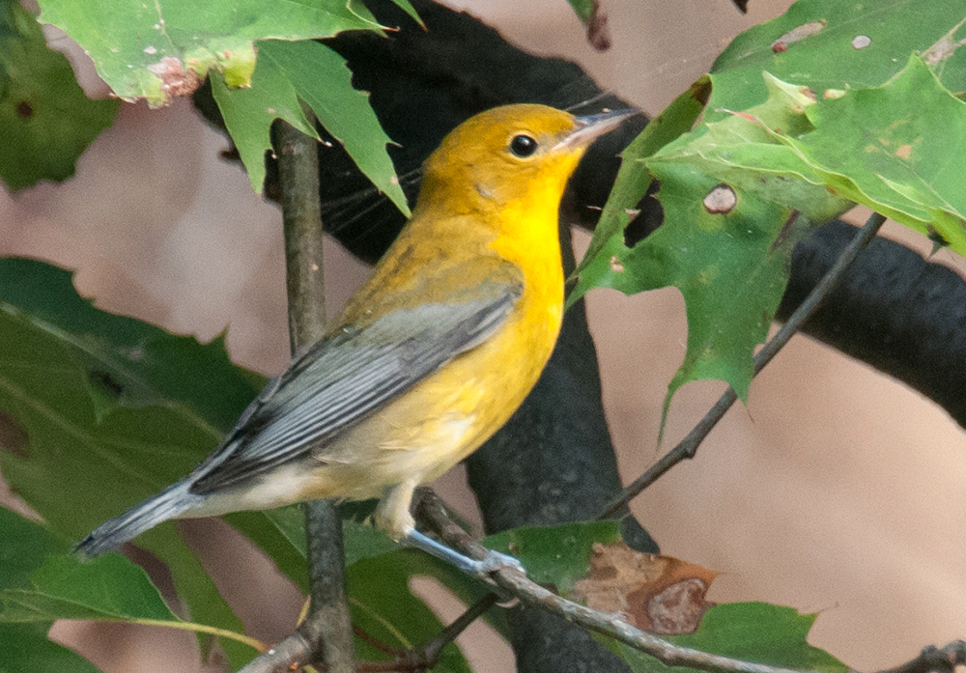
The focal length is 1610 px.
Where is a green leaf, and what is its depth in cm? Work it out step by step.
Position in the image: (723, 240)
Edge pixels: (662, 429), (778, 81)
Size in the image = √((778 - 662)² + (429 - 81)²) = 367 px
True size ≈ 6.3 cm
Distance from the camera = focal length · true size / size in the image = 1610 · 6.3 / 367 = 27.6 cm
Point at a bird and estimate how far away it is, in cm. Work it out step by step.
Position in the image: (411, 344)
Edge pixels: (91, 556), (612, 112)
Size in the image = √((612 - 91)² + (556 - 112)²) = 685 px
True size ≈ 13.8 cm
Distance from the camera = focal length · true size / size in the image = 1610 · 13.8 / 685 = 32.4 cm
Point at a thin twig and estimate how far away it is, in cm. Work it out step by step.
Position in the image: (760, 363)
Edge pixels: (610, 517), (885, 218)
Size in the image = √((885 - 610)² + (517 - 218)²) = 406 px
True size ≈ 7.3 cm
Distance from the camera = focal length · true size / size in the image = 1610 · 7.3 / 406 = 28.9 cm
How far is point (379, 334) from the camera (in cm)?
32.7
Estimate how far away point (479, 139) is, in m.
0.348
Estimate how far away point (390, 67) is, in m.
0.393
